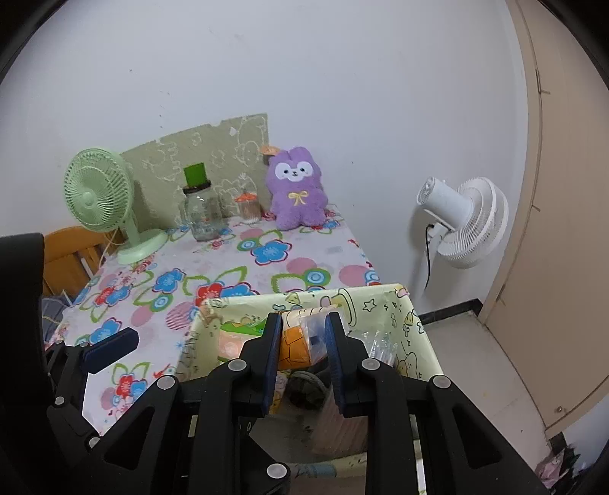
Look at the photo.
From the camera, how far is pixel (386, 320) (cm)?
Somewhere near 21.9 centimetres.

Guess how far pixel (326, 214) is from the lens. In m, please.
Close to 0.605 metres.

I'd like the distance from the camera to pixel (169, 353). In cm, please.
Maybe 27.7 centimetres.

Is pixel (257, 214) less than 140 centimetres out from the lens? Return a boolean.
True

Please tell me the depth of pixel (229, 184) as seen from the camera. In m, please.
Maybe 0.628 metres.

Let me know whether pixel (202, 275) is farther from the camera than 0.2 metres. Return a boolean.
True

